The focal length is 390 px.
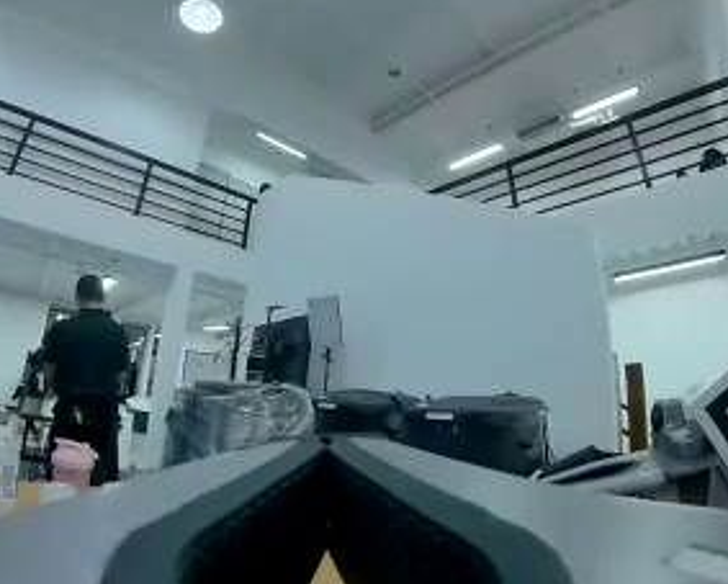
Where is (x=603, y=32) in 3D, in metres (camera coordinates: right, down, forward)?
(3.818, -3.922, 4.810)

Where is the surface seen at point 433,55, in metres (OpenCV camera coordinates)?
(1.200, -3.844, 5.658)

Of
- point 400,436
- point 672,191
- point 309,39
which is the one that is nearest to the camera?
point 400,436

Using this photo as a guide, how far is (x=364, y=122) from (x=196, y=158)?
3712mm

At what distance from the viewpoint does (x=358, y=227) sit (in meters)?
3.60

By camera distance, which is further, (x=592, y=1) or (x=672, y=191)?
(x=592, y=1)

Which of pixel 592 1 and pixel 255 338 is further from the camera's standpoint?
pixel 592 1

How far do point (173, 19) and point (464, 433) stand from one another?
633.3cm

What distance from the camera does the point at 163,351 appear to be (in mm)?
4113

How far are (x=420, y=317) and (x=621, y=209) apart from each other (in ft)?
8.86

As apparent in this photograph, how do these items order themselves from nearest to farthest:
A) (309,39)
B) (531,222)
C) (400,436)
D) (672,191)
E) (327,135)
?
(400,436)
(531,222)
(672,191)
(309,39)
(327,135)

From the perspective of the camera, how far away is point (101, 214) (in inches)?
149.36

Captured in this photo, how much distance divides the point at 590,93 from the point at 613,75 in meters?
0.55

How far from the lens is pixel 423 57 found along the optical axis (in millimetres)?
5732

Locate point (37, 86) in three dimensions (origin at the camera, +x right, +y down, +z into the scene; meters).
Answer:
(-3.882, -2.411, 3.318)

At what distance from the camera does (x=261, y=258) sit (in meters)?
4.82

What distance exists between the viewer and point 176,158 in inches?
186.52

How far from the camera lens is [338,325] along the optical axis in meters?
2.93

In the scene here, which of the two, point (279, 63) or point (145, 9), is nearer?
point (145, 9)

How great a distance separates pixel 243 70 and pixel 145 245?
3328mm

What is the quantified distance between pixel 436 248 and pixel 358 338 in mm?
979

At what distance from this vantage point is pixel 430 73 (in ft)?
19.87

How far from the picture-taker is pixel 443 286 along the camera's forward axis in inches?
109.56
